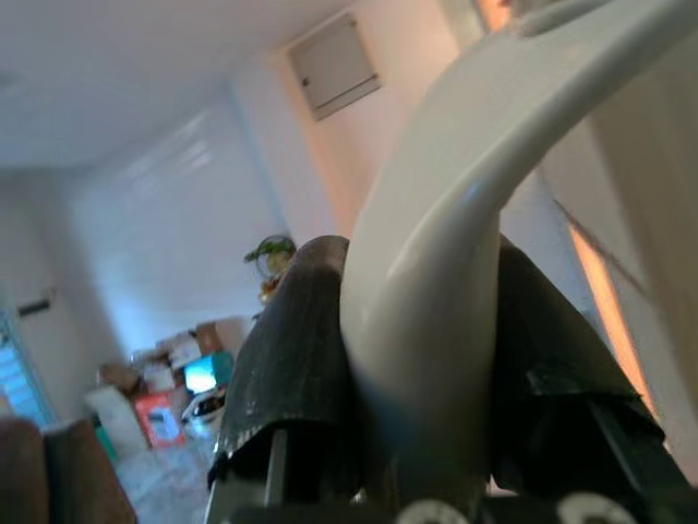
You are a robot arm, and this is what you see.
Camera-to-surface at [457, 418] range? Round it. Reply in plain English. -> The estimated depth of the surface at [457, 418] from the camera is 2 inches.
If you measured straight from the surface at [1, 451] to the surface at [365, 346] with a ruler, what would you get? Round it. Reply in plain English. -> Taking depth into account, the surface at [1, 451] and the surface at [365, 346] are 42 inches apart.
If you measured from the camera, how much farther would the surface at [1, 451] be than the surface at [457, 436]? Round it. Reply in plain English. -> The additional distance from the camera to the surface at [1, 451], beyond the surface at [457, 436], is 30 inches.
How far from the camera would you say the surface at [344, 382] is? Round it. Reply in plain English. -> The surface at [344, 382] appears at a camera distance of 2 inches.
